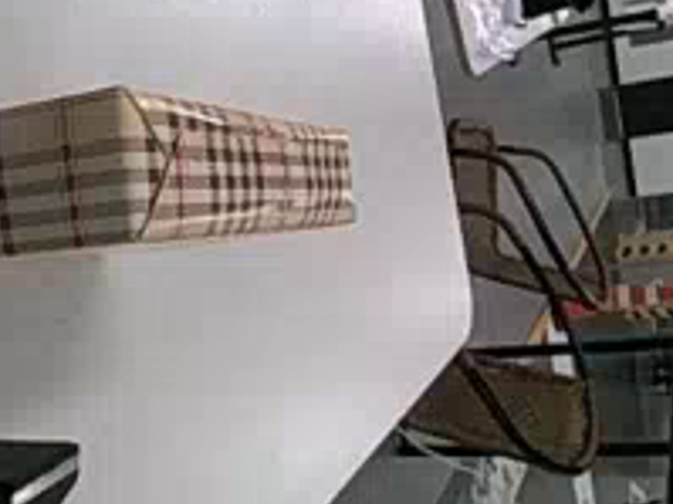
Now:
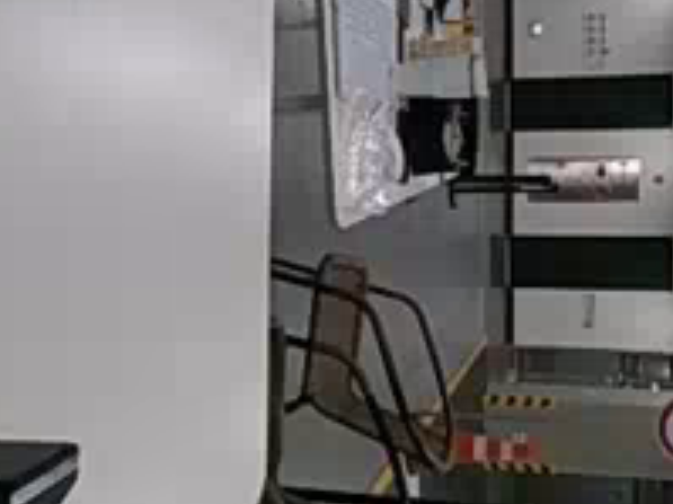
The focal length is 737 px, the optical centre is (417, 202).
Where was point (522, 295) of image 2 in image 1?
[639, 145]
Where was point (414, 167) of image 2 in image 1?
[530, 6]
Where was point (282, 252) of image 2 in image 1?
hidden
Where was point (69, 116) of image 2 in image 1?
out of view
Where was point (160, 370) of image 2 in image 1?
[367, 200]
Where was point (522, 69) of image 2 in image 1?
out of view
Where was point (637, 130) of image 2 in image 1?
out of view
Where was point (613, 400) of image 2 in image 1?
out of view
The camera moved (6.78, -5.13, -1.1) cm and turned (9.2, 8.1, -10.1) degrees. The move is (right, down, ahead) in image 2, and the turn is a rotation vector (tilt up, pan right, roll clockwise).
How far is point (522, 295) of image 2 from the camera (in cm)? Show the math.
In image 1: (639, 145)
Lens distortion: small
Without the rotation = (639, 145) rotated by (-9.2, -8.1, 10.1) degrees = (526, 293)
Disparity in x = 526 - 522 = 4 px, too small to triangulate
Depth: about 1085.8 cm
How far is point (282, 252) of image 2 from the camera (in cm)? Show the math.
In image 1: hidden, so can't triangulate
Depth: about 286.6 cm
